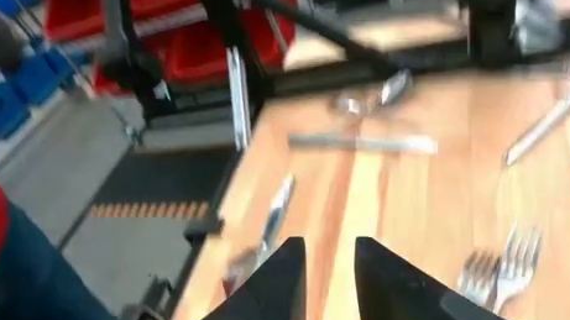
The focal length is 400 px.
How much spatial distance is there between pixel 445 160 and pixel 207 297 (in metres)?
0.324

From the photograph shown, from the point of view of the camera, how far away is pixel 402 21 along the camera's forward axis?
0.715 meters

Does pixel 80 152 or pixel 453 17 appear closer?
pixel 453 17

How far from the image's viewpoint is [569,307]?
0.316 metres

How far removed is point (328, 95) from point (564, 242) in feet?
1.283

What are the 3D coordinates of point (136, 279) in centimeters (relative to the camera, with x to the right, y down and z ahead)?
(-64.2, 52.0, 170.6)

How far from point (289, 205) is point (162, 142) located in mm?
2070

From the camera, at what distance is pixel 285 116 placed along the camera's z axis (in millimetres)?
657

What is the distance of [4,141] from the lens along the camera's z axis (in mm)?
2909

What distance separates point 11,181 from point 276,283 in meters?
3.377

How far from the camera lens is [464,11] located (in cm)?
53.7

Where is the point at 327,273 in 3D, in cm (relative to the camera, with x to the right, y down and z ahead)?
(4.5, 12.2, 42.2)

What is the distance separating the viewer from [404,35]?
679mm

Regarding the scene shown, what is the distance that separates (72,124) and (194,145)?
57.47 inches

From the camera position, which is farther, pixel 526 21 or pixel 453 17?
pixel 453 17

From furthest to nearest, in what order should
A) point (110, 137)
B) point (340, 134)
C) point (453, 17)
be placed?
point (110, 137) > point (453, 17) > point (340, 134)

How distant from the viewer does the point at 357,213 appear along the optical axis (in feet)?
1.520

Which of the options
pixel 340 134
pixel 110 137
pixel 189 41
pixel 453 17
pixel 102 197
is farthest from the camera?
pixel 110 137

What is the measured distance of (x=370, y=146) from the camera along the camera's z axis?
534mm

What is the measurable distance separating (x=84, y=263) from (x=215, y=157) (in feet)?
2.695

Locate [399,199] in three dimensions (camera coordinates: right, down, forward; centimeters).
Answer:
(13.2, 4.6, 45.6)

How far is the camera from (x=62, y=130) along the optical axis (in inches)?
123.54

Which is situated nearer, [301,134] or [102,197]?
[301,134]
